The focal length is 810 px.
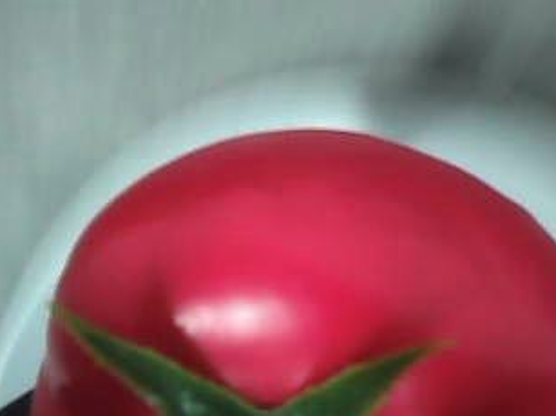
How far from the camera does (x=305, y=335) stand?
75 mm

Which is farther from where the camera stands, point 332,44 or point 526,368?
point 332,44

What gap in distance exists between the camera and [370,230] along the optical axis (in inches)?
3.13

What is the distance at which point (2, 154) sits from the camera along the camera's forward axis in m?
0.216

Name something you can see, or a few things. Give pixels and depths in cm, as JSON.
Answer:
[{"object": "tomato", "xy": [330, 366], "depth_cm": 7.4}]

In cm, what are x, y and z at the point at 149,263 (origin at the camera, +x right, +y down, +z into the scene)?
(-1.3, 0.5, 8.2)

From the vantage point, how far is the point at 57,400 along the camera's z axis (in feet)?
0.287

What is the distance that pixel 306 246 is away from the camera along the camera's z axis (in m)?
0.078

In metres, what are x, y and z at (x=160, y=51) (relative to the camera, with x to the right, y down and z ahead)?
(-0.029, -0.039, 0.203)

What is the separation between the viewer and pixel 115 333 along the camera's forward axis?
8.1 centimetres

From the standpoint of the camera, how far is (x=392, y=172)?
86mm

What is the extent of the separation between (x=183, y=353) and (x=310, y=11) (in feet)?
0.433

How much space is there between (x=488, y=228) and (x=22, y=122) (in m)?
0.158

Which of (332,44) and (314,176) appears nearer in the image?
(314,176)

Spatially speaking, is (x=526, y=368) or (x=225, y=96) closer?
(x=526, y=368)

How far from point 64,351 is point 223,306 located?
0.067 feet

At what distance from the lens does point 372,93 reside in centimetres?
17.7

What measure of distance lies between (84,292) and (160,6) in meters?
0.129
